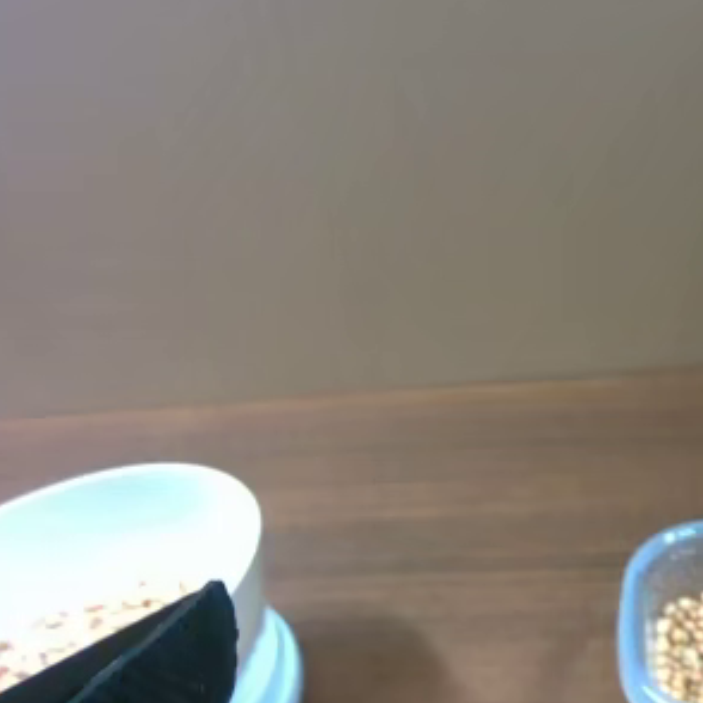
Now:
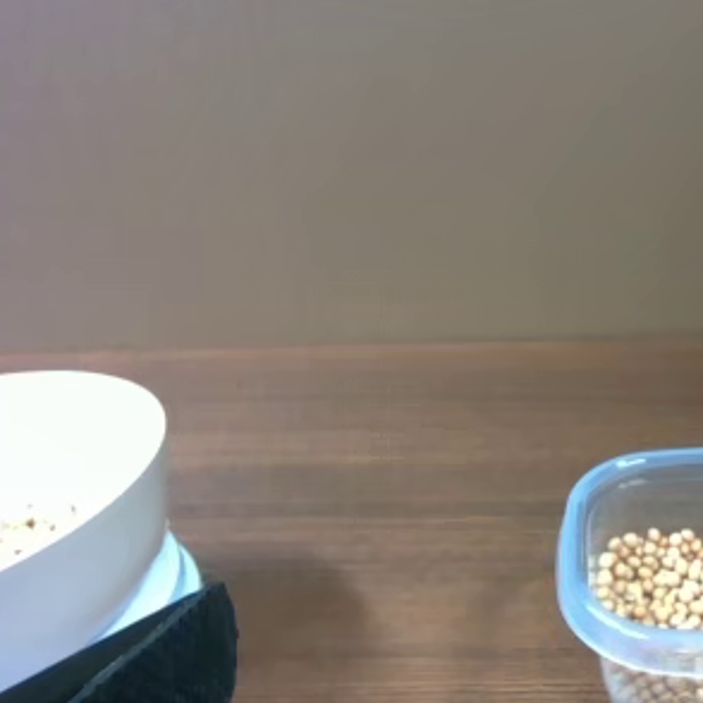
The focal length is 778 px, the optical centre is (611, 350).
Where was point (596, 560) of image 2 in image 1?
[653, 627]
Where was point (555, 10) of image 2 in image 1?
[590, 68]
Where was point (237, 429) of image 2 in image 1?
[314, 484]
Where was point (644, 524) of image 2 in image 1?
[697, 588]
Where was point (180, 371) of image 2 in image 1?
[259, 426]
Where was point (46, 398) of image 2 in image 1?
[150, 488]
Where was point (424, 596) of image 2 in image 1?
[496, 654]
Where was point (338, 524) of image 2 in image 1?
[413, 582]
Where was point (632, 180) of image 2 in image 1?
[673, 222]
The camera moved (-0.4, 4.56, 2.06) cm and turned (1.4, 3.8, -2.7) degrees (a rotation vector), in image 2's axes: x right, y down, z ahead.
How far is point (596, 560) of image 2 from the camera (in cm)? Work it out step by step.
Same point in image 1: (653, 627)
Lens distortion: small
With the camera's turn undone = (653, 627) rotated by (-1.4, -3.8, 2.7) degrees = (588, 649)
Parallax in y = 649 - 560 = 89 px
Pixels from centre = 649 - 350 = 299 px
Depth = (focal length · move down - pixels from centre · move ahead) / parallax = (778 · 4.56 - 299 · 2.06) / 89 = (3547.68 - 615.94) / 89 = 2931.74 / 89 = 32.9 cm
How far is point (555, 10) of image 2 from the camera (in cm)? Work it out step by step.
Same point in image 1: (590, 68)
Lens distortion: small
With the camera's turn undone = (590, 68) rotated by (-1.4, -3.8, 2.7) degrees = (551, 87)
Parallax in y = 87 - 10 = 77 px
Pixels from centre = 87 - 350 = -263 px
Depth = (focal length · move down - pixels from centre · move ahead) / parallax = (778 · 4.56 - (-263) · 2.06) / 77 = (3547.68 - (-541.78)) / 77 = 4089.46 / 77 = 53.1 cm
